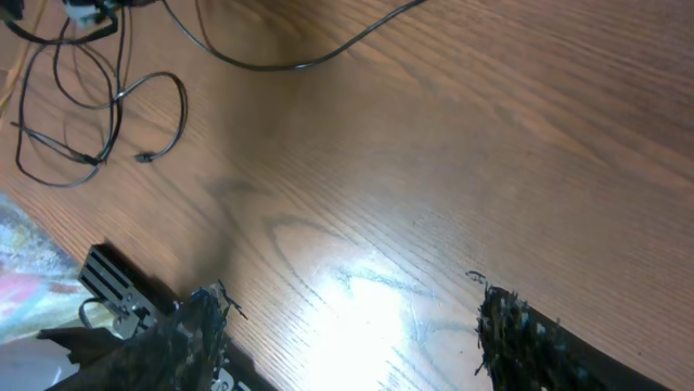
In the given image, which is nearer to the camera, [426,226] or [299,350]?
[426,226]

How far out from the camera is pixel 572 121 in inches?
12.54

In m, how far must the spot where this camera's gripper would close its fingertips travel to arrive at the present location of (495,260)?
0.284

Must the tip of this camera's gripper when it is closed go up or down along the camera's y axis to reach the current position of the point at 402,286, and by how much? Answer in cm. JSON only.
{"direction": "down", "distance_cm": 6.1}

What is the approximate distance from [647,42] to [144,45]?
0.607 metres

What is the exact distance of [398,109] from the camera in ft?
1.238

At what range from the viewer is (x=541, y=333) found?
0.069m

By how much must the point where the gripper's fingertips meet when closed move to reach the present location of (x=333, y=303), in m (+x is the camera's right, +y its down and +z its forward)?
(-0.011, 0.088, 0.299)

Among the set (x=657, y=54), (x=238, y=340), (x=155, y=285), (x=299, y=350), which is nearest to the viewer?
(x=657, y=54)

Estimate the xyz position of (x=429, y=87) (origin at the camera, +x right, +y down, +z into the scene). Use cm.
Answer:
(9.0, -11.1, 36.6)

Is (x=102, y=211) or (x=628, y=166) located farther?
(x=102, y=211)

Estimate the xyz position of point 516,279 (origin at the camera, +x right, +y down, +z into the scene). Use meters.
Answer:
(0.163, 0.081, 0.329)

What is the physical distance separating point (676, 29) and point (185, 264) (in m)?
0.573

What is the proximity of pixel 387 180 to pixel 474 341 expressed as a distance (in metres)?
0.180

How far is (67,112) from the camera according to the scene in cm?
57.7

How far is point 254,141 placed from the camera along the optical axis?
1.447 feet

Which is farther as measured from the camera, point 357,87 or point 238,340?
point 238,340

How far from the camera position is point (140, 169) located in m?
0.511

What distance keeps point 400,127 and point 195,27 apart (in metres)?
0.330

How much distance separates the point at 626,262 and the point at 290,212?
331mm

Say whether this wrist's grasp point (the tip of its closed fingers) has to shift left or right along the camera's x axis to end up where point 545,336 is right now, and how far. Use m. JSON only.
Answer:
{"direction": "right", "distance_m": 0.040}

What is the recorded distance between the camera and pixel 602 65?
1.025 feet

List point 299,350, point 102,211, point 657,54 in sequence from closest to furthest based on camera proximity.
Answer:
point 657,54
point 299,350
point 102,211

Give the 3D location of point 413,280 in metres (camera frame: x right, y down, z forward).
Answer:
(0.072, 0.090, 0.363)

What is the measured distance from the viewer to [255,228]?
0.435 meters

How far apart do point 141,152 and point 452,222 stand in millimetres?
444

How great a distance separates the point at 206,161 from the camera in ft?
1.531
